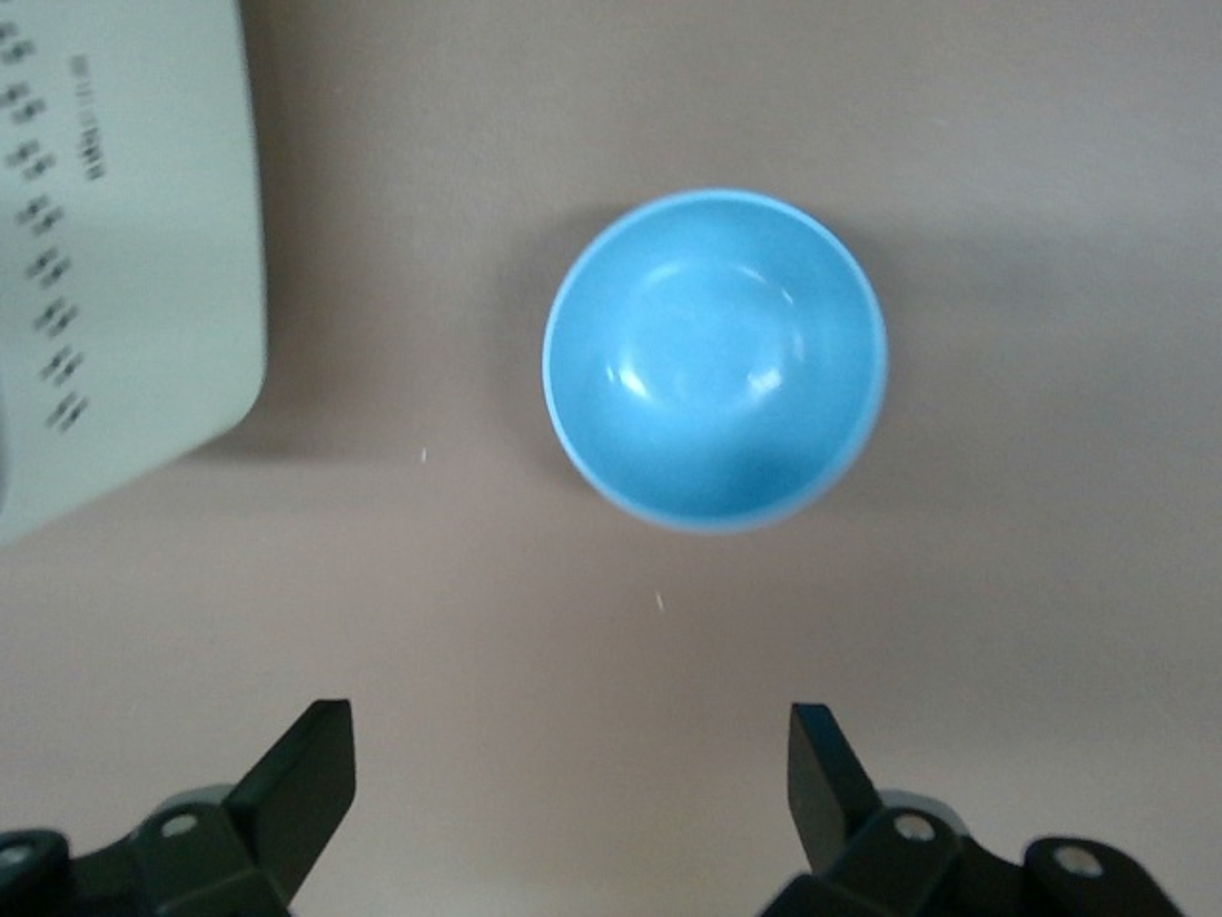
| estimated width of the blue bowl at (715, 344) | 13.7 centimeters |
